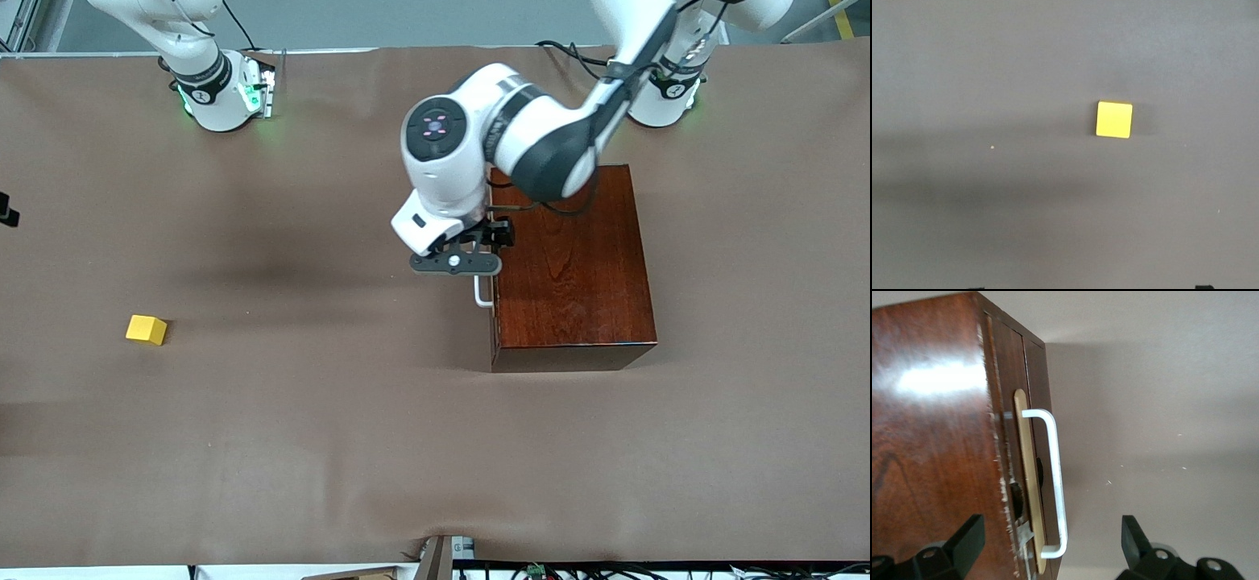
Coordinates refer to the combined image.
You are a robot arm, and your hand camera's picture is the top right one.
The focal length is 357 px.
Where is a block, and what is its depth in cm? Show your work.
Pixel: (1115, 119)
Endpoints: (1095, 117), (1132, 121)
Apparent size = √((1132 - 1095)² + (121 - 117)²) = 37 px
True size ≈ 5.5 cm
Distance = focal length × true size / apparent size = 357 × 5.5 / 37 = 53.1 cm
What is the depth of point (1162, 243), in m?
0.615
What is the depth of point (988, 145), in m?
0.575
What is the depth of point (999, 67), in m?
0.546
